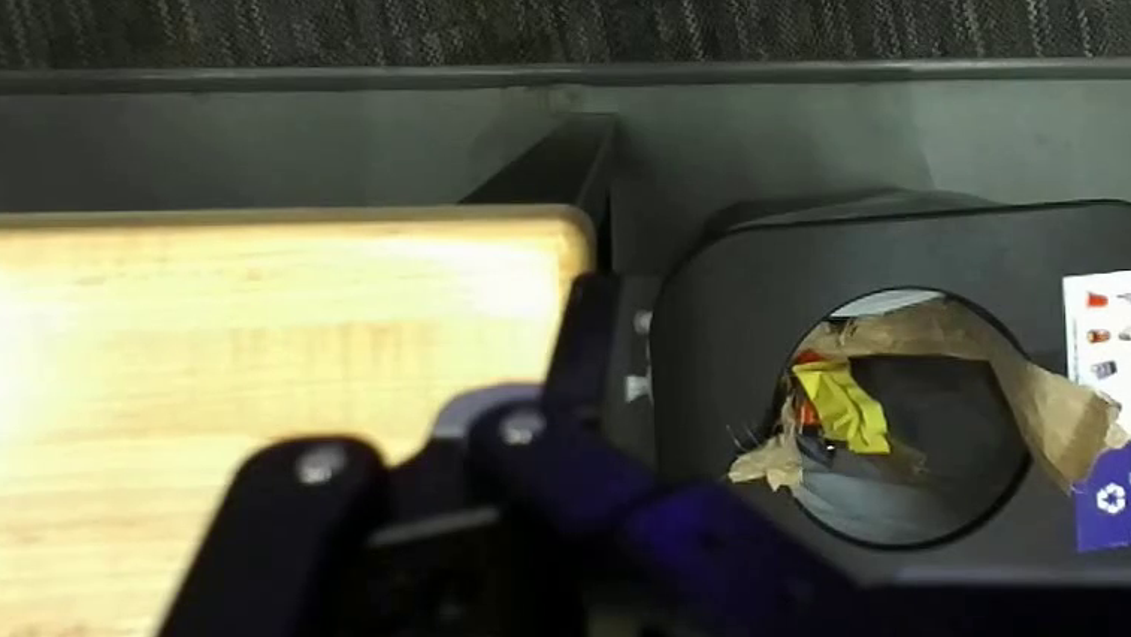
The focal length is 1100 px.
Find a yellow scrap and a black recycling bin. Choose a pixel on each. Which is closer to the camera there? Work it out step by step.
Yellow scrap: at (844, 408), depth: about 90.9 cm
Black recycling bin: at (936, 247), depth: about 78.7 cm
Comparison: 78.7 < 90.9
Answer: black recycling bin
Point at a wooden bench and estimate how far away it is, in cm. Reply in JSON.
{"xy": [70, 332], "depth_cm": 28.5}
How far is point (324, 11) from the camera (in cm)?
123.0
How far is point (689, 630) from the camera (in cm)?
8.3
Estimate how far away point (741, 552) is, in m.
0.09
